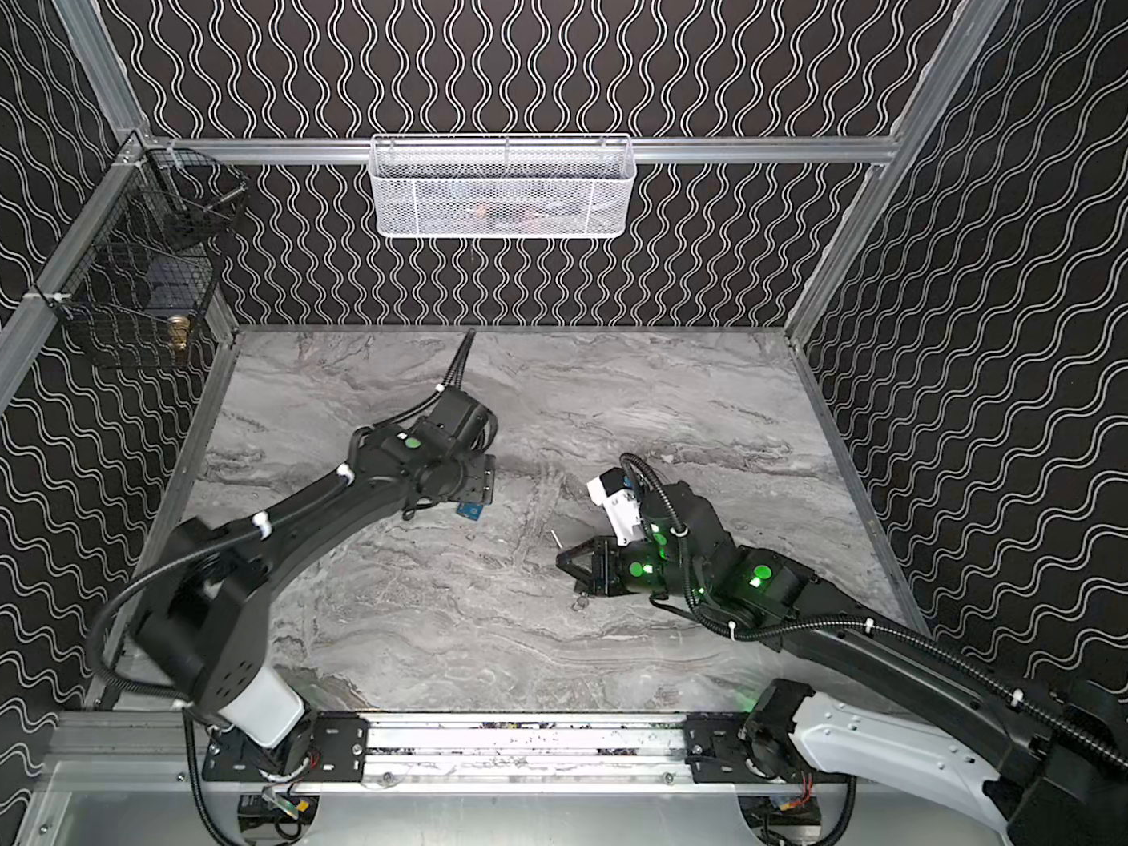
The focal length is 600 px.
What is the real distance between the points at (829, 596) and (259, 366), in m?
1.007
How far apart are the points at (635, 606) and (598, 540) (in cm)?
26.6
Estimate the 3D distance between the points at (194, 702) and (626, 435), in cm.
79.7
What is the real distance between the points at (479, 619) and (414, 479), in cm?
36.3
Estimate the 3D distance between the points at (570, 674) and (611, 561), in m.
0.251
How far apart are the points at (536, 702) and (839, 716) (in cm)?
35.6
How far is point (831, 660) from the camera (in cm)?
52.2
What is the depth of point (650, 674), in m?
0.820
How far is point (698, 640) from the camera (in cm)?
84.5
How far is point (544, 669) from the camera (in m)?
0.822
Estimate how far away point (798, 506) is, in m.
0.976
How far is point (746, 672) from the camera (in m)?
0.821
